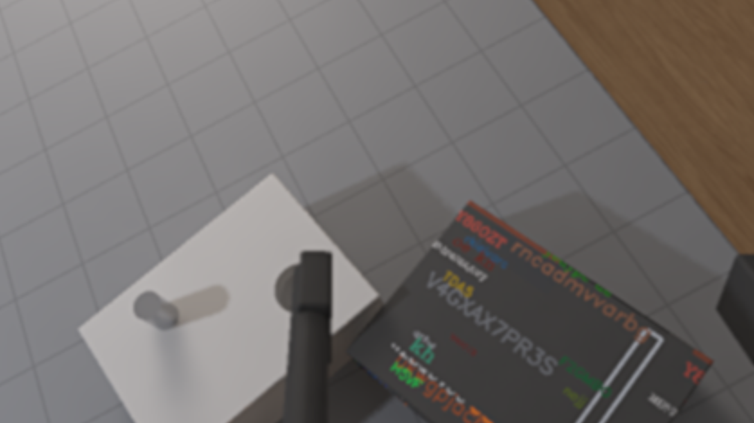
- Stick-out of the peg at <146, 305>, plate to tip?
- Approximately 17 millimetres
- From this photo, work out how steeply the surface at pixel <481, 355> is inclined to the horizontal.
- Approximately 0°
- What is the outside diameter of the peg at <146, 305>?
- Approximately 11 millimetres
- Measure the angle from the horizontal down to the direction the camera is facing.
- Approximately 65°
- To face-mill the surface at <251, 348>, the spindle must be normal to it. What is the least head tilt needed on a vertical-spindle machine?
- Approximately 0°
